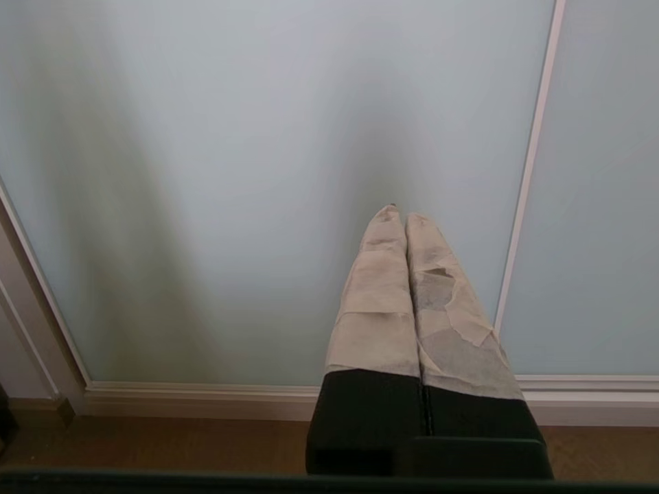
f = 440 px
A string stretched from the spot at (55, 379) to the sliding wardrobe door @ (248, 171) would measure 581 mm.
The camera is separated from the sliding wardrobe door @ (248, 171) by 659 mm.
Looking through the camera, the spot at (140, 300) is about 797 mm away.
